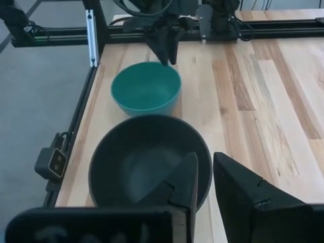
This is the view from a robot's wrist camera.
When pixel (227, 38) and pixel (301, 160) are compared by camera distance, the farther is pixel (227, 38).
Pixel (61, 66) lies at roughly 206.8cm from the camera.
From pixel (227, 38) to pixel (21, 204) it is 138.8cm.
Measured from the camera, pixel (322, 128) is 44.6cm away.
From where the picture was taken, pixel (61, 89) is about 187.9cm away.
